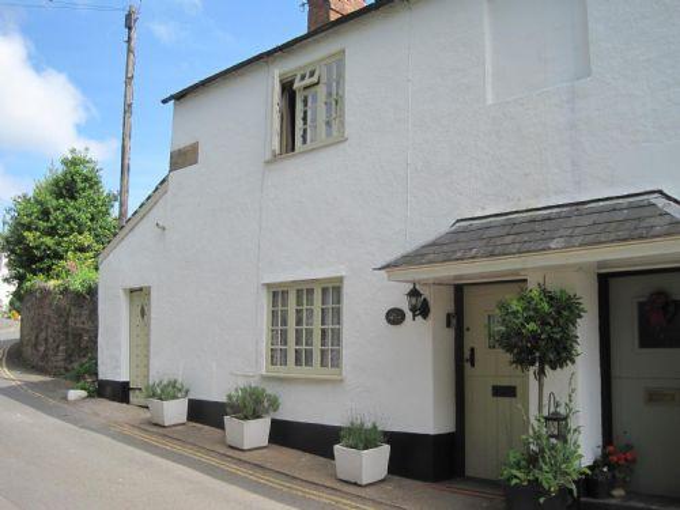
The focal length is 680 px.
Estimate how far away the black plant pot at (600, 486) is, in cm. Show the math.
Edge pixels: (586, 487), (611, 487)
Physical span ≈ 23.3 cm
Span in pixels = 611 - 586 = 25 px
Depth = focal length * physical span / span in pixels = 680 * 23.3 / 25 = 633.8 cm
